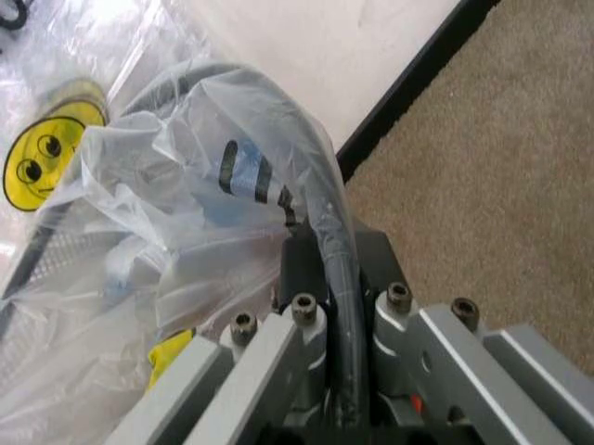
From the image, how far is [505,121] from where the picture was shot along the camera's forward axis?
0.412 meters

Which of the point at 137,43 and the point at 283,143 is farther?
the point at 137,43

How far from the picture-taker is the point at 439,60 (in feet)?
1.596

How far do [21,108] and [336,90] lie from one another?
1.226 feet

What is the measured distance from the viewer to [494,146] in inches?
16.19

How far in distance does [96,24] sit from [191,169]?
23.5cm

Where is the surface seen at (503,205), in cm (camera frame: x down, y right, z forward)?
(-1.8, 26.9, 38.3)

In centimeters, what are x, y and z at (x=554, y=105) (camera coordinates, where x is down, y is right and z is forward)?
(-11.4, 33.4, 38.1)

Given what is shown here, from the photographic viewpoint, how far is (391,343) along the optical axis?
90 mm

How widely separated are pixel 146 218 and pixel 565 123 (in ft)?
1.549

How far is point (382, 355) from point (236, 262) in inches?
3.43

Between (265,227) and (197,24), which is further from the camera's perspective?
(197,24)

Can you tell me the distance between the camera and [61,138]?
0.316 meters

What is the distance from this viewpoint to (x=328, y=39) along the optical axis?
1.341ft

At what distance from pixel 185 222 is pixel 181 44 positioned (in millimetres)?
229

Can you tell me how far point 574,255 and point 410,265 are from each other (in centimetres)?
17.6

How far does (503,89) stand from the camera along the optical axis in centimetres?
42.7

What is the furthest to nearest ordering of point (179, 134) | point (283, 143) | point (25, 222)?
point (25, 222)
point (179, 134)
point (283, 143)

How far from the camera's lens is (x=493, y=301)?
13.93 inches

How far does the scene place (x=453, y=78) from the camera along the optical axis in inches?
18.85

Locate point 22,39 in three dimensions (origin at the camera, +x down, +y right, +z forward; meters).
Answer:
(-0.128, -0.250, 0.276)

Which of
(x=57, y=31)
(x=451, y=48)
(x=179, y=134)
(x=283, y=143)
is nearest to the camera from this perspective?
(x=283, y=143)

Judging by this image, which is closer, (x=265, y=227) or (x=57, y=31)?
(x=265, y=227)
